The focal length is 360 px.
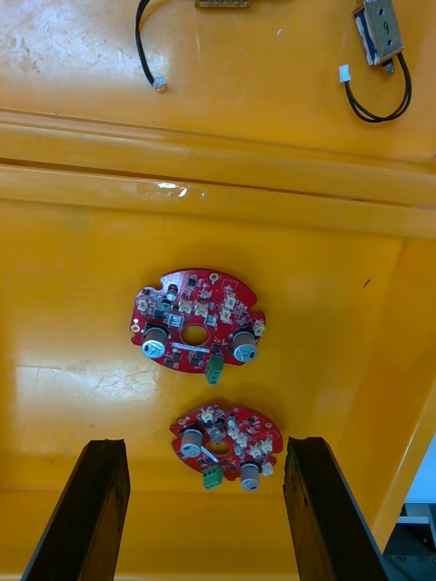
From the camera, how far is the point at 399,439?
0.785 feet

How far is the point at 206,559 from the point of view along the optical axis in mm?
287

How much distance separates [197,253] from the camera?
0.787 ft

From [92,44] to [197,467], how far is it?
319 millimetres

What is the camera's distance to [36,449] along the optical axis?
0.299m

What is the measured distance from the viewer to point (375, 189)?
16.6cm

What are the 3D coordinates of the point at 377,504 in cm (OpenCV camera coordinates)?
(12.3, 16.3, 25.9)

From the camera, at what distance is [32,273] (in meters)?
0.239

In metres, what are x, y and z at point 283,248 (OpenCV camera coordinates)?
(0.050, -0.023, 0.242)

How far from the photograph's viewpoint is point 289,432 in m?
0.306

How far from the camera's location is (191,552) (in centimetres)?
29.0

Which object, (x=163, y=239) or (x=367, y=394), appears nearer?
(x=163, y=239)

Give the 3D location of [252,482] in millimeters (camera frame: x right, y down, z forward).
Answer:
(36, 165, 291)

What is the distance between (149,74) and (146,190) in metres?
0.084

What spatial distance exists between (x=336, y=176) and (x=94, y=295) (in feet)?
0.563

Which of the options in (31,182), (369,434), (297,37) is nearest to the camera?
(31,182)

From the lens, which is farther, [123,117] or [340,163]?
[123,117]

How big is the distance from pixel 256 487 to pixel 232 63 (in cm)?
31.0

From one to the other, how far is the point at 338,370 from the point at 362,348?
0.027 metres

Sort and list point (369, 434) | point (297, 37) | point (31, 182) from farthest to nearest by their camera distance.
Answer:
1. point (369, 434)
2. point (297, 37)
3. point (31, 182)

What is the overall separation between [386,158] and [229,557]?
0.326m

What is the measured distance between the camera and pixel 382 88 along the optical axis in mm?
209

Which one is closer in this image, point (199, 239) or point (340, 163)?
point (340, 163)
